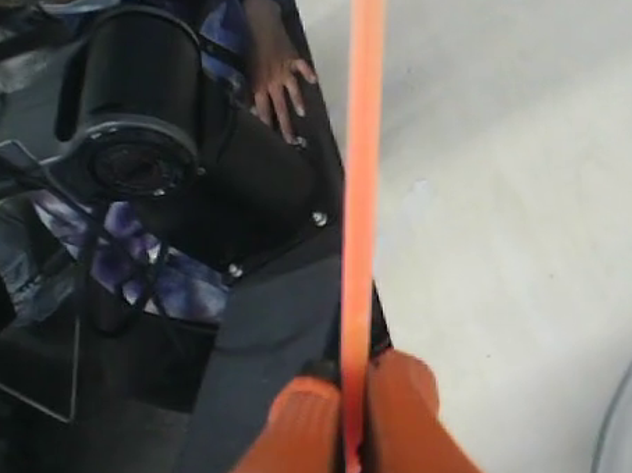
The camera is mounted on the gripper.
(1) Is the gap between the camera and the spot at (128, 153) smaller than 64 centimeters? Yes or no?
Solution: Yes
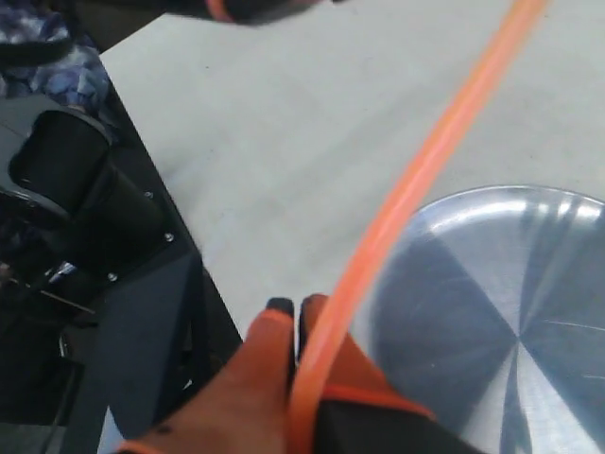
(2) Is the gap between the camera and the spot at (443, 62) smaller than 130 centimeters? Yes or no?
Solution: Yes
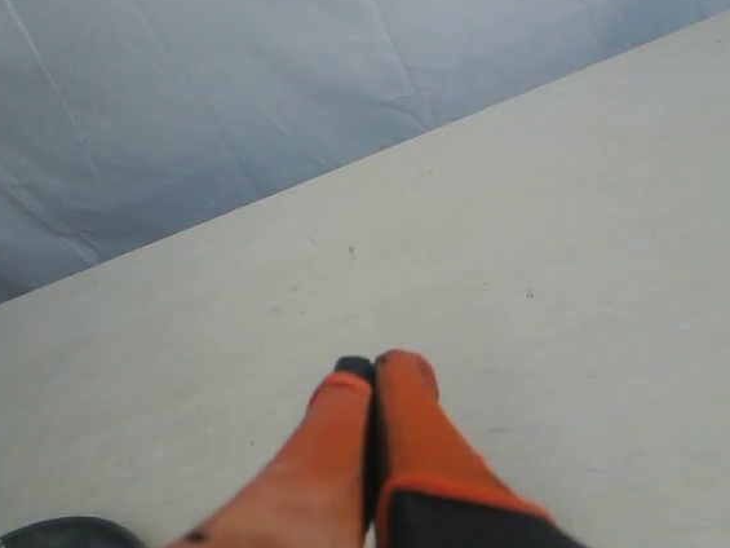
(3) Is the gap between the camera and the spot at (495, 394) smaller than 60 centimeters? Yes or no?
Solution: Yes
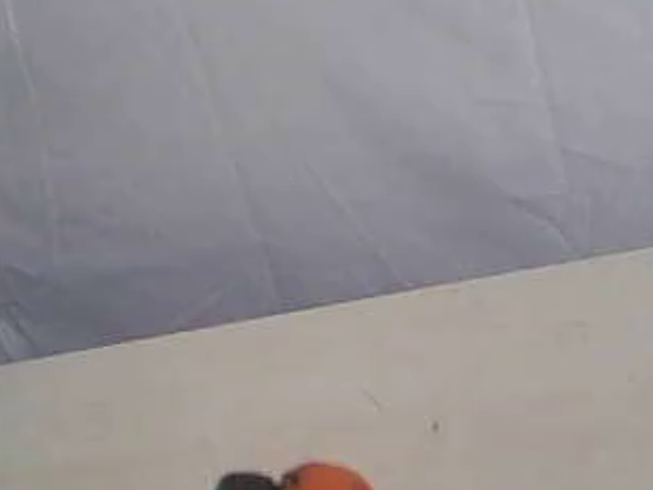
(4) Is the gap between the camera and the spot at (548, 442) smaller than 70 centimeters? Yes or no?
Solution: Yes
